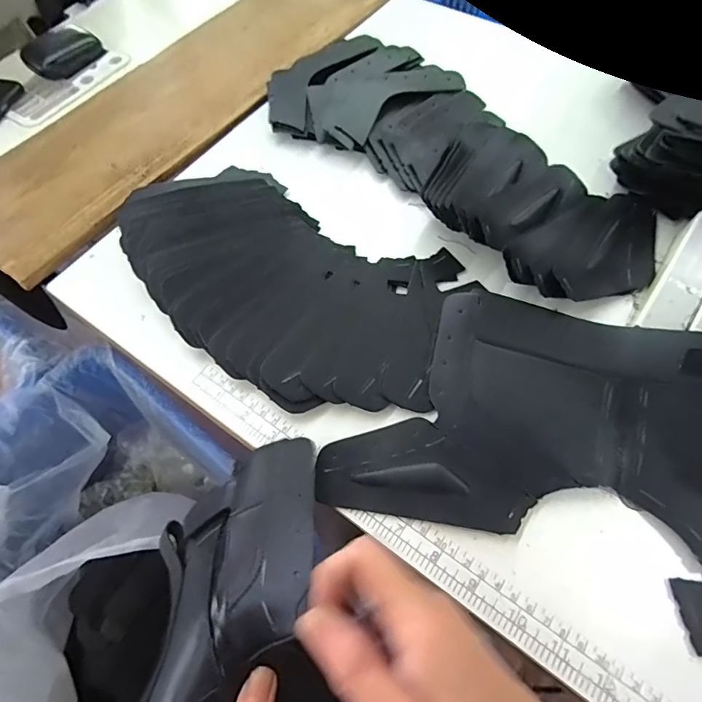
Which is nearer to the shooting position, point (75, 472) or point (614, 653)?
point (614, 653)

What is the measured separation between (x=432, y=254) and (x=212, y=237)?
0.18 metres

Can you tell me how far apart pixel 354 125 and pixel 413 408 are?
287mm

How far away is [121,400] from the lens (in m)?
0.66

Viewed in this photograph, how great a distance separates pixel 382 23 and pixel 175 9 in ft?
1.02

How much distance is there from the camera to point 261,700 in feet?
0.73

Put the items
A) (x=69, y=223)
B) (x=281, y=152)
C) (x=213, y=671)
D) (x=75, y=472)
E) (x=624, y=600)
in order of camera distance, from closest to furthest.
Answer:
(x=213, y=671) → (x=624, y=600) → (x=69, y=223) → (x=281, y=152) → (x=75, y=472)

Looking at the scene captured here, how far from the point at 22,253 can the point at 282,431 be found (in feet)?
0.92

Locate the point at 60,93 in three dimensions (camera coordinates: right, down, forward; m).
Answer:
(-0.341, -0.302, 0.537)

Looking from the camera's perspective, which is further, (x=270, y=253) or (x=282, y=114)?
(x=282, y=114)

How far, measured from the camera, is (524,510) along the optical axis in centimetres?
28.2

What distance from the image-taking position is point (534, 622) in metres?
0.26

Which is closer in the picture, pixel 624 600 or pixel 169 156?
pixel 624 600

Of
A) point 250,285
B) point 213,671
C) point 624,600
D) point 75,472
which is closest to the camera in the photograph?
point 213,671

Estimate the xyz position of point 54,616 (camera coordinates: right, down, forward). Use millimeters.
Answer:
(-337, 302, 521)

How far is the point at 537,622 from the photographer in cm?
26.0

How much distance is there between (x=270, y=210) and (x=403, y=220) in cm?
11.6

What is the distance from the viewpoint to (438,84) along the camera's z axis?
47.8 centimetres

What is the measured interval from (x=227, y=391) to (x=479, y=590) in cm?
21.0

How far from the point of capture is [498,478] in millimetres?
290

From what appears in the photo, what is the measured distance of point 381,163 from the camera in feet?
1.40

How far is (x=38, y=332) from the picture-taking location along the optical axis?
63.7cm

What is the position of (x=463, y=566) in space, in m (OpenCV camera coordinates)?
(0.067, 0.129, 0.274)
